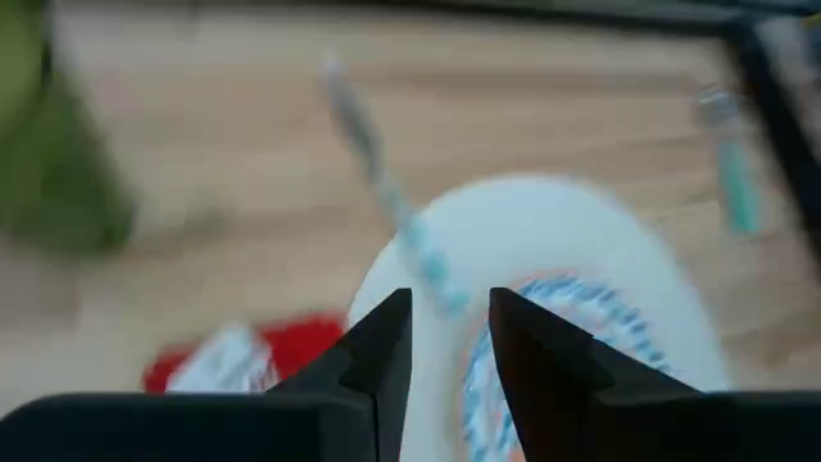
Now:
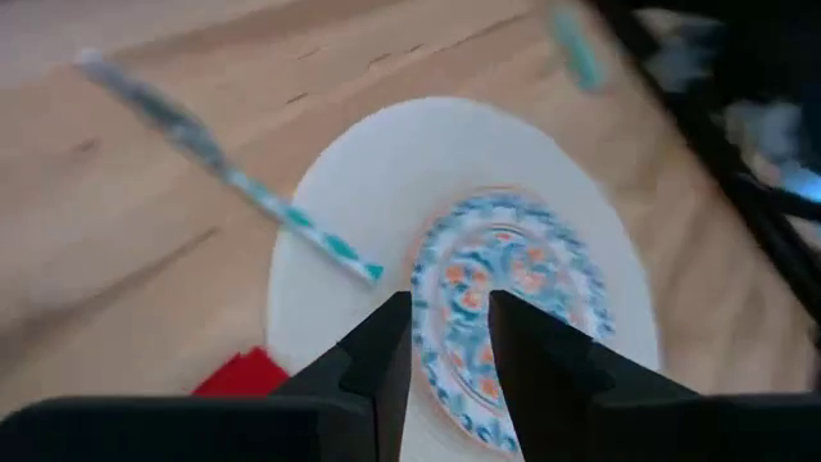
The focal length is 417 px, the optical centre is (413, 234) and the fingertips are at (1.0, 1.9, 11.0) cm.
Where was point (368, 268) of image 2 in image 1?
[454, 296]
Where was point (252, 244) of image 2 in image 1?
[367, 238]
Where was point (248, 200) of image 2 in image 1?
[380, 204]
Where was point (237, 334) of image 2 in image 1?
[328, 298]
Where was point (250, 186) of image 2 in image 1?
[388, 194]
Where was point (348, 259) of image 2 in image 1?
[439, 281]
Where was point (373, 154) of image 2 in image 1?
[498, 207]
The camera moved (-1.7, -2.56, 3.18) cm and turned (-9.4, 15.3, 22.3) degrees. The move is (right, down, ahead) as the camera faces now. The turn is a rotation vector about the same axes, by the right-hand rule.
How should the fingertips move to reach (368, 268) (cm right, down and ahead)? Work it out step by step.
Same point in image 1: (454, 296)
Lens distortion: small
Without the rotation = (454, 296) rotated by (9.4, -15.3, -22.3) degrees = (352, 230)
Shift in y = 230 - 268 = -38 px
Pixels from centre = 230 - 234 = -4 px
Depth = (focal length · move down - pixels from centre · move ahead) / shift = (417 · (-2.56) - (-4) · 3.18) / (-38) = (-1067.52 - (-12.72)) / (-38) = -1054.8 / (-38) = 27.8 cm
Right of the camera = (x - centre x) · depth / focal length = (368 - 413) · 27.8 / 417 = -3.0 cm
Down from the camera = (y - centre y) · depth / focal length = (268 - 234) · 27.8 / 417 = 2.3 cm
From the fingertips = (right, down, depth) - fingertips = (-3.0, 2.3, 27.8) - (1.0, 1.9, 11.0) = (-4.0, 0.4, 16.8) cm
Would the fingertips close on that exact spot? no
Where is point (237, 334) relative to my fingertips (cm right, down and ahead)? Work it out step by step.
Same point in image 1: (328, 298)
Lens distortion: small
Without the rotation = (328, 298) rotated by (9.4, -15.3, -22.3) degrees = (229, 285)
Shift in y = 285 - 334 = -49 px
Pixels from centre = 285 - 234 = 51 px
Depth = (focal length · move down - pixels from centre · move ahead) / shift = (417 · (-2.56) - 51 · 3.18) / (-49) = (-1067.52 - 162.18) / (-49) = -1229.7 / (-49) = 25.1 cm
Right of the camera = (x - centre x) · depth / focal length = (237 - 413) · 25.1 / 417 = -10.6 cm
Down from the camera = (y - centre y) · depth / focal length = (334 - 234) · 25.1 / 417 = 6.0 cm
From the fingertips = (right, down, depth) - fingertips = (-10.6, 6.0, 25.1) - (1.0, 1.9, 11.0) = (-11.6, 4.1, 14.1) cm
Would the fingertips close on that exact spot? no
